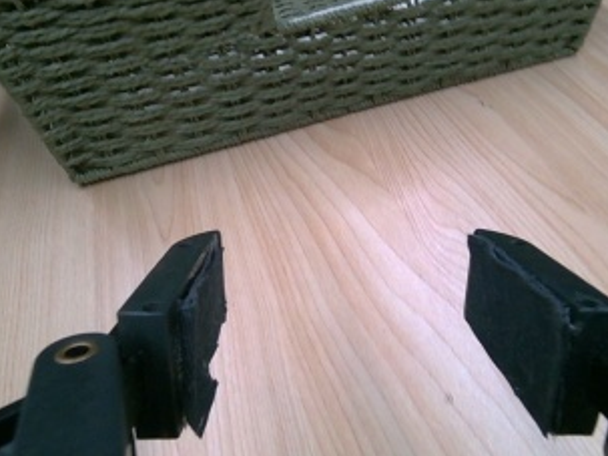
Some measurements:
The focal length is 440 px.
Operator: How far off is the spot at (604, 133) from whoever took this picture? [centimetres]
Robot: Approximately 27.8 centimetres.
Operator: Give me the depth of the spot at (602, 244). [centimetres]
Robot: Approximately 22.9 centimetres.
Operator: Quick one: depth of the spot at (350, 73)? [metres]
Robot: Approximately 0.284 metres.
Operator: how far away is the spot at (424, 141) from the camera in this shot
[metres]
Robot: Approximately 0.287 metres.
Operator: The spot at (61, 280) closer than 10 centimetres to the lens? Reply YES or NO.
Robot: NO.
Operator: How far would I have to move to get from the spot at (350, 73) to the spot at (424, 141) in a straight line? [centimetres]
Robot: Approximately 6.6 centimetres.
